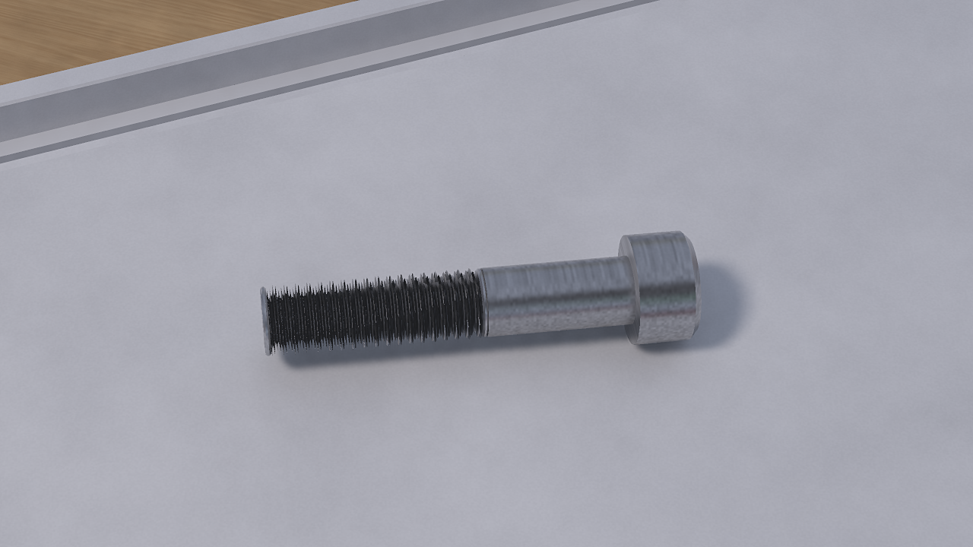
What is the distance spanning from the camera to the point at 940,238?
24.37 inches

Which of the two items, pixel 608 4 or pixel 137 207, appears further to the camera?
pixel 608 4

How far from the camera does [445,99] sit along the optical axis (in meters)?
0.651

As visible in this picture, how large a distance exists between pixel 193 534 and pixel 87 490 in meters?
0.032

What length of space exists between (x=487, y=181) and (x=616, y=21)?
0.086 metres

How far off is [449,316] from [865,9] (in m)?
0.207

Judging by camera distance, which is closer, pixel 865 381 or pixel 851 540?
pixel 851 540

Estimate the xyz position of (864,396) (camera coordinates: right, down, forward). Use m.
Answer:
(0.106, 0.035, 0.578)

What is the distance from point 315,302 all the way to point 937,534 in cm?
17.8

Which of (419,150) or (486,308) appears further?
(419,150)

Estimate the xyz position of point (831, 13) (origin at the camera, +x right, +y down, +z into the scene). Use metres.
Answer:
(0.114, -0.086, 0.686)

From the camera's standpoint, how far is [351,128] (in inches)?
25.26

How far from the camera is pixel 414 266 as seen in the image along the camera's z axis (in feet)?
1.983

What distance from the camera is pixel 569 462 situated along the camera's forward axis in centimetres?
55.9

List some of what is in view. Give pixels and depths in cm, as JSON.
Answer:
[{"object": "bolt", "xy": [505, 300], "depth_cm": 56.6}]

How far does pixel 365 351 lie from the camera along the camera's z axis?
1.911 ft

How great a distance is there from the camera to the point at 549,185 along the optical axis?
0.628 meters

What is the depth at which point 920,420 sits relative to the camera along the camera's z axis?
0.573m
